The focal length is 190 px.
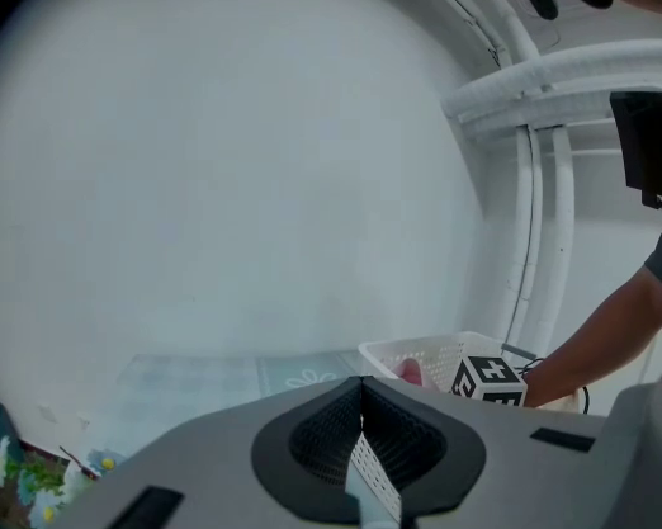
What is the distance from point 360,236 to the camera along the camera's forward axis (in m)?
0.664

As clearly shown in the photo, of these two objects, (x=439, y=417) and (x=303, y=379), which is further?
(x=303, y=379)

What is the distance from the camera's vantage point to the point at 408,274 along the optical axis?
766 millimetres

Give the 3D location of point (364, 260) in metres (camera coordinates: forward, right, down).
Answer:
(0.679, 0.120, -0.015)

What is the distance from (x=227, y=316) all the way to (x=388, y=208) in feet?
2.155

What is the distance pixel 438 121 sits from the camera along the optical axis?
0.761 meters

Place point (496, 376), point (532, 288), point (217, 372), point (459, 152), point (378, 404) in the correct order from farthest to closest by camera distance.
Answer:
point (459, 152) → point (532, 288) → point (217, 372) → point (496, 376) → point (378, 404)

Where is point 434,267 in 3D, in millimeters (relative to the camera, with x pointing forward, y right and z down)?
(824, 487, 6)

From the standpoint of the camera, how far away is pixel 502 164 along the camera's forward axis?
87.7 centimetres

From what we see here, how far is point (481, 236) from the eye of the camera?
3.191 feet

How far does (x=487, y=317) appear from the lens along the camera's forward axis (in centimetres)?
88.4

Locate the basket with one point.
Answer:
(443, 353)

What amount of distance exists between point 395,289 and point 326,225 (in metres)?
0.382

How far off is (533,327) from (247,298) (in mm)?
1116

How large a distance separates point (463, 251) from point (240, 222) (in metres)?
1.057

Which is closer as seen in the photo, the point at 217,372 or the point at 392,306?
the point at 217,372

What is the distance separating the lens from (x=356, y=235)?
658 mm

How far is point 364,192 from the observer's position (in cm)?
65.3
